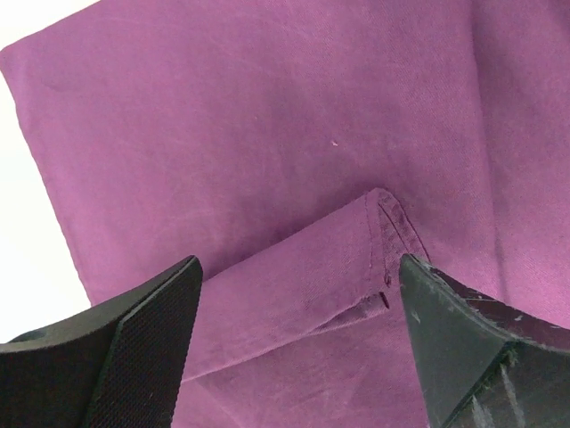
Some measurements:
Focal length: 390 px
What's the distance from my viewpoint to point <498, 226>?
Approximately 6.1 in.
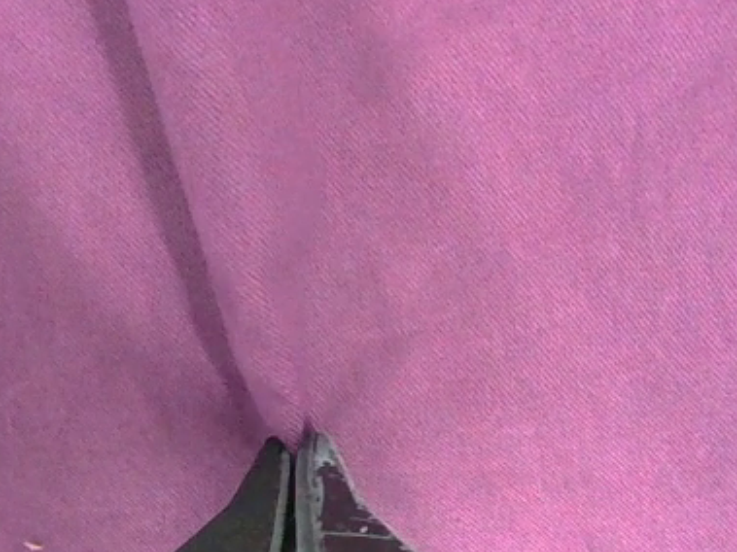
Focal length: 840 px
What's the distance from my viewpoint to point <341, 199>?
Approximately 5.6 in.
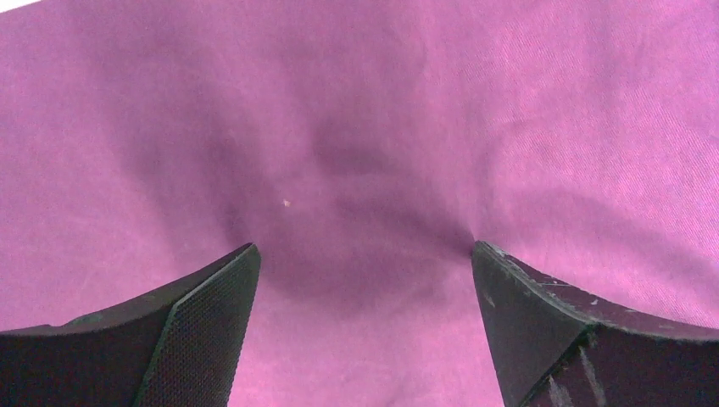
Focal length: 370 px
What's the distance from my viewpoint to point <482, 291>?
Approximately 5.4 in.
